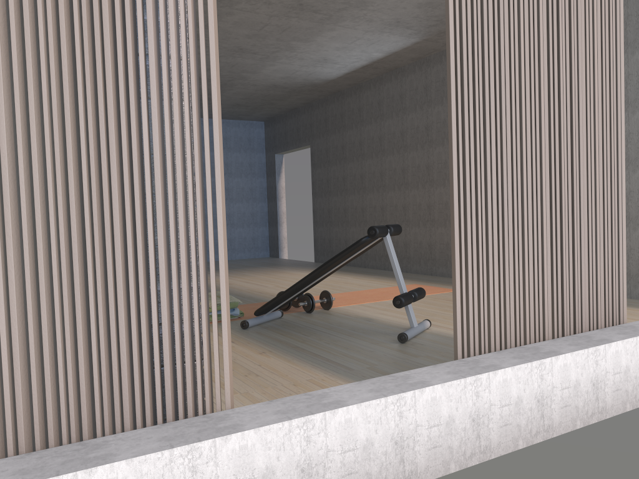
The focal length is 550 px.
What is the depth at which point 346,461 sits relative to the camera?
1648 millimetres

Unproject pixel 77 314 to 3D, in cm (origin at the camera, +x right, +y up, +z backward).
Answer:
(-64, -20, -147)

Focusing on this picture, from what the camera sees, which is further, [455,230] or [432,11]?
[432,11]

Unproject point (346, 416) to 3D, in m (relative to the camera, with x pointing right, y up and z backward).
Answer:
(0.08, -0.53, -1.64)

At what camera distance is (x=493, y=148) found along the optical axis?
7.28ft

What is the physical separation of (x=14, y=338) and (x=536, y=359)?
1.74 metres

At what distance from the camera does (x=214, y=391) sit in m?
2.67

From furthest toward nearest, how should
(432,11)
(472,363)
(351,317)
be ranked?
(432,11) → (351,317) → (472,363)

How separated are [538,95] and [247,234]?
910 centimetres

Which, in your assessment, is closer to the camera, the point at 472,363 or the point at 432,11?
the point at 472,363

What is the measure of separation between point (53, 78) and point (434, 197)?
594 centimetres

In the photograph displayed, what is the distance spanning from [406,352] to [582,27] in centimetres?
192

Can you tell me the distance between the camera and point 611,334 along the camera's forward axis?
2.43 meters

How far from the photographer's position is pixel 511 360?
2072 mm

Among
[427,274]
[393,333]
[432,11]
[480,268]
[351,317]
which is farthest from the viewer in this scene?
[427,274]

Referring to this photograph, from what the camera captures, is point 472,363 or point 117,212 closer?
point 117,212

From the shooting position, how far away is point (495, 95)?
7.32 ft

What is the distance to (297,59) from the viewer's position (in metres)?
6.86

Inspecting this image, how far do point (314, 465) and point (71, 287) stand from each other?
84 cm

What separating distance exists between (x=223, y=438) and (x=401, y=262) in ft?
20.7

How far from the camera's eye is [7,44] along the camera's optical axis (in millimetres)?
1395

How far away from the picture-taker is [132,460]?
4.40 ft

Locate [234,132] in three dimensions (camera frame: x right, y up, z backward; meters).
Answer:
(-1.67, 2.12, -10.96)
